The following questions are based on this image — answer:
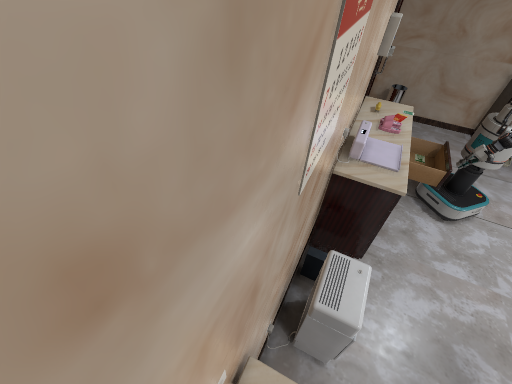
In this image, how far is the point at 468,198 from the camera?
2.25 meters

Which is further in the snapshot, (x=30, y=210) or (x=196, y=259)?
(x=196, y=259)

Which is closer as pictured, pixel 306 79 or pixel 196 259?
pixel 196 259

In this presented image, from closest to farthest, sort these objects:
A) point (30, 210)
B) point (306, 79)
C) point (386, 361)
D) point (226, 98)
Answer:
point (30, 210), point (226, 98), point (306, 79), point (386, 361)

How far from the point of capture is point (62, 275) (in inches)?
3.73

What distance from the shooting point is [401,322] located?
64.84 inches

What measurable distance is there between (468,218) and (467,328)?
1129 mm

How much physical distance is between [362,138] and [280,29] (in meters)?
1.46

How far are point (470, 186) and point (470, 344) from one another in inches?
51.42

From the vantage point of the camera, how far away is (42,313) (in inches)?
3.64

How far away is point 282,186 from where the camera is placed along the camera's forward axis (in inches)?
15.89

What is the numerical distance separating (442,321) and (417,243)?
2.063 ft

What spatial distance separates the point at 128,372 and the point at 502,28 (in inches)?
167.48

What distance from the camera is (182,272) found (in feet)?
0.61

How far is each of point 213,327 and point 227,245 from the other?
0.13m

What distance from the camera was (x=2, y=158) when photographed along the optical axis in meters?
0.07

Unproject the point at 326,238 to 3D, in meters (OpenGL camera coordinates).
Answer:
(0.533, -0.351, -1.897)

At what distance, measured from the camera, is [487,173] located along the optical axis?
286.1 cm

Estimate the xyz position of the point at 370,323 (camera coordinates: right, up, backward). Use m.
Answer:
(0.745, -0.856, -1.633)

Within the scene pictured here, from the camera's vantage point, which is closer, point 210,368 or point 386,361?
point 210,368

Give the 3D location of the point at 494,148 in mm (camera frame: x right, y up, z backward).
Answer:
(1412, 258, -1486)

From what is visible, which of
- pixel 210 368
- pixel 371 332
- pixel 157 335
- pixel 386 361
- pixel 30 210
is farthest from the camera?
pixel 371 332

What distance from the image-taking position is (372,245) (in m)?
2.08
